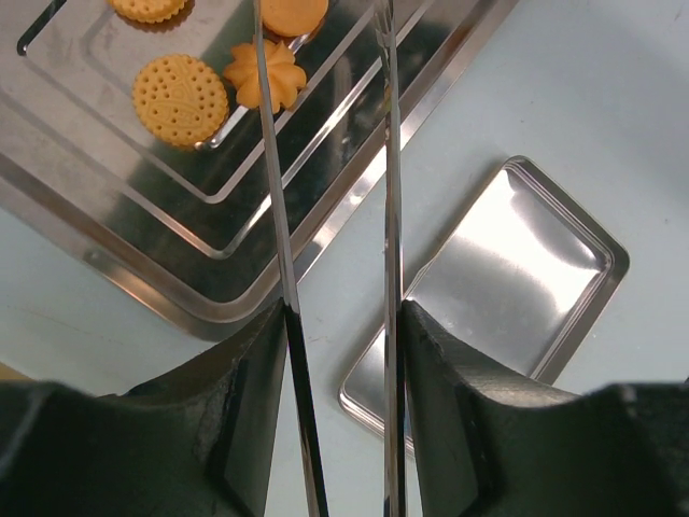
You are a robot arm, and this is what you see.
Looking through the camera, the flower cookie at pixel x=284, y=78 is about 235mm away.
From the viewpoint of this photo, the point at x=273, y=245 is 250mm away.
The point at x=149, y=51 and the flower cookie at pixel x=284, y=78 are 76mm apart.
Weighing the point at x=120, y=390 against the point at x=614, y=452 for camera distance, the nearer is the point at x=614, y=452.
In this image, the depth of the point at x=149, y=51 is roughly 231mm.
